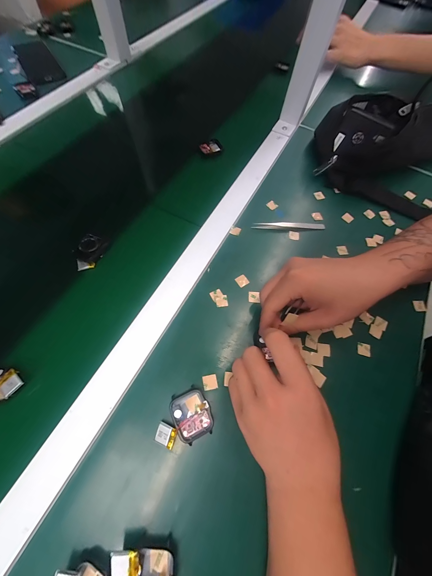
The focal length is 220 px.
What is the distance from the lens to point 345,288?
21.4 cm

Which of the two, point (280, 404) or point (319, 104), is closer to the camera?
point (280, 404)

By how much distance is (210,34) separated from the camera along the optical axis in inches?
35.39

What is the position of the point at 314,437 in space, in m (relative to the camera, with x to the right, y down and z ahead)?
(0.078, 0.118, 0.175)

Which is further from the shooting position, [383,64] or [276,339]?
[383,64]

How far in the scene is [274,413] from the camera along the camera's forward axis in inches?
6.94

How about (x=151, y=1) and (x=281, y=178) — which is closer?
(x=281, y=178)

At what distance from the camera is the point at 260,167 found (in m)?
0.428

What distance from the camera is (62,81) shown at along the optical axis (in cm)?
50.3

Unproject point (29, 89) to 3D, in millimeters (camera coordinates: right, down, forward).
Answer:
(-394, -418, 468)

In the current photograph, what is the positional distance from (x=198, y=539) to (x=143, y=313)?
36.7 cm

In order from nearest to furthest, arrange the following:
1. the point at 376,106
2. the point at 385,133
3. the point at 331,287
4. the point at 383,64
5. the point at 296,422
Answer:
the point at 296,422 → the point at 331,287 → the point at 385,133 → the point at 376,106 → the point at 383,64

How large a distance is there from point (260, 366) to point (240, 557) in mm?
166

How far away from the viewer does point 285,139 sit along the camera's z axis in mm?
449

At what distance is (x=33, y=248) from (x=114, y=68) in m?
0.755

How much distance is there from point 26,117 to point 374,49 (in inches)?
31.33

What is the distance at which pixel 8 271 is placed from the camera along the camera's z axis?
3.007 feet

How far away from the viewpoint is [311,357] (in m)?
0.272

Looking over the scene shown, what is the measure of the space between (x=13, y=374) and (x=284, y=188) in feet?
1.498

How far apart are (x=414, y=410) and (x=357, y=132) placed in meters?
0.402

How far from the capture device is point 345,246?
1.130ft

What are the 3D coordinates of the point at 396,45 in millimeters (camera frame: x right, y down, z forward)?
(412, -552, 505)

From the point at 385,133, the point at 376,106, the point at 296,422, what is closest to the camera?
the point at 296,422
